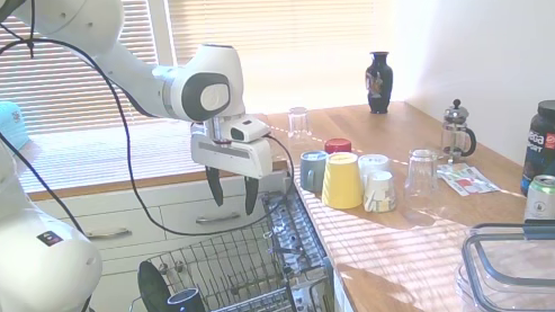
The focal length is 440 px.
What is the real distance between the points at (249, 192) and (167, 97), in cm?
25.9
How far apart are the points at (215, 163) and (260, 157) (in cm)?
12.7
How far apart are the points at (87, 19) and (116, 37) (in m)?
0.052
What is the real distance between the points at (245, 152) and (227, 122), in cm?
6.9
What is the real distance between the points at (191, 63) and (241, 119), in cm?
14.5
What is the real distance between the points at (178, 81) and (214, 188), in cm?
29.1
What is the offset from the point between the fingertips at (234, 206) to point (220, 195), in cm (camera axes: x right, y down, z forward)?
-3.5, -2.4, 1.2
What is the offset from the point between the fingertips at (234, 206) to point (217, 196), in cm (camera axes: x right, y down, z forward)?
-3.9, -2.2, 0.6
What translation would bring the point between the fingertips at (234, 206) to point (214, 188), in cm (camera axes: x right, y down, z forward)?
-4.5, -4.0, 0.1
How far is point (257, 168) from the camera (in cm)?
86.2
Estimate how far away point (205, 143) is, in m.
0.930
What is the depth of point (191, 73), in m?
0.754
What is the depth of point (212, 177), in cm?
96.2
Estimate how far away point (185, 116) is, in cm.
76.9
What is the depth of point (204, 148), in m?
0.933
